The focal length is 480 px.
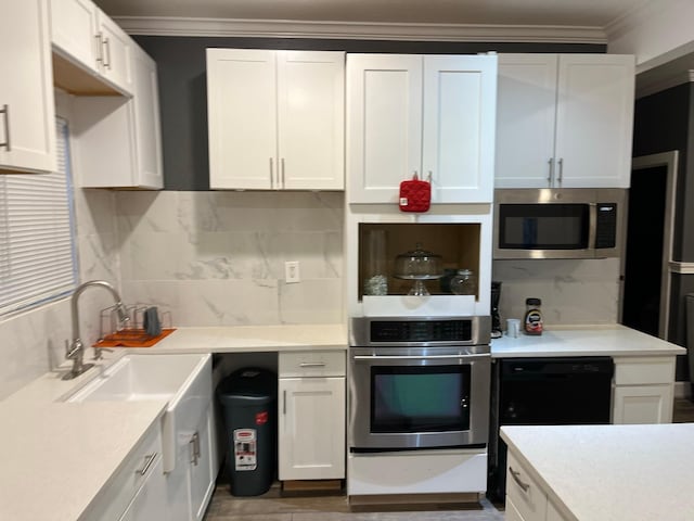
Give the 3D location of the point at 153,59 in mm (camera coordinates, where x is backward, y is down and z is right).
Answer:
(-2773, -1160, -1116)

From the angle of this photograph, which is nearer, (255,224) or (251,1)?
(251,1)

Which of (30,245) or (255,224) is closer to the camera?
(30,245)

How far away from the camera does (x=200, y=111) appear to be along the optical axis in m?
2.81

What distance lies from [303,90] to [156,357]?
158 centimetres

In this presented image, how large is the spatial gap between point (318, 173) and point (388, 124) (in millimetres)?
478

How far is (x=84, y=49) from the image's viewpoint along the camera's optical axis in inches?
75.6

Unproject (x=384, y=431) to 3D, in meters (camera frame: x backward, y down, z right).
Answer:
(-2.46, 0.87, 0.19)

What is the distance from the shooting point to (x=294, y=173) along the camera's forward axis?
8.52 feet

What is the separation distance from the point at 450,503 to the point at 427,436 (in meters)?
0.46

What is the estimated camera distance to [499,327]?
281cm

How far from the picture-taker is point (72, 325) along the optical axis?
7.39 feet

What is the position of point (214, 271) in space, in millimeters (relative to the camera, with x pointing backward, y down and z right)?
(-2930, 69, -809)

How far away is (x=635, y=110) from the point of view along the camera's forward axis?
401 cm

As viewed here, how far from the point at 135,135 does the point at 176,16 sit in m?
0.76

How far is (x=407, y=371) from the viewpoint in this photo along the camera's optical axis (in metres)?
2.42

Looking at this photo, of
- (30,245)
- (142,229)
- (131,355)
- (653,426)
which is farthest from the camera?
(142,229)

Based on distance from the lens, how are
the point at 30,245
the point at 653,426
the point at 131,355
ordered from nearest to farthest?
the point at 653,426 < the point at 30,245 < the point at 131,355

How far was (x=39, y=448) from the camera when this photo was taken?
4.50 feet

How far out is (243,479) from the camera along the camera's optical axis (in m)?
2.63

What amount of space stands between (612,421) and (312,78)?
94.5 inches

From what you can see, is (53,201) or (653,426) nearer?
(653,426)

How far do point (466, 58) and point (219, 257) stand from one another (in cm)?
177
